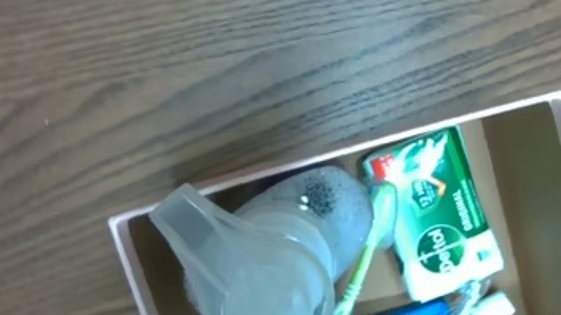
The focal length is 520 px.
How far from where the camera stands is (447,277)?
275 mm

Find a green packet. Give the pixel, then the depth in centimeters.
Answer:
[437,209], 27.1 centimeters

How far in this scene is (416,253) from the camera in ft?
0.901

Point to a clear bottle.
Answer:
(255,276)

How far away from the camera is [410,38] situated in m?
0.297

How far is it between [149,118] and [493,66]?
0.655ft

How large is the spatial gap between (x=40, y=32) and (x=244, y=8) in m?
0.108

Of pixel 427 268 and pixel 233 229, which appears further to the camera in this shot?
pixel 427 268

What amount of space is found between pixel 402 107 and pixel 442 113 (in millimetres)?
24

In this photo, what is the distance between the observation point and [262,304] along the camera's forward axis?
137 mm

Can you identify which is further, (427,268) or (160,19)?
(160,19)

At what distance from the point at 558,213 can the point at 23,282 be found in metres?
0.291

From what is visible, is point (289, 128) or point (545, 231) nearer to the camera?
point (545, 231)

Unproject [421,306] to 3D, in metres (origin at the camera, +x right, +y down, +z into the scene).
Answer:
(0.083, 0.088, 0.290)

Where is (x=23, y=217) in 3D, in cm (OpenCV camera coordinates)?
(-14.0, 3.4, 31.3)

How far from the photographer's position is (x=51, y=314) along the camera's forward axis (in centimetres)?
31.5

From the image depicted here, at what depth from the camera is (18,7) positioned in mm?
308

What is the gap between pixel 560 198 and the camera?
8.40 inches

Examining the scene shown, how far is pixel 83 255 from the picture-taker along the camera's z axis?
1.025ft

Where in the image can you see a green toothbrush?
[346,312]
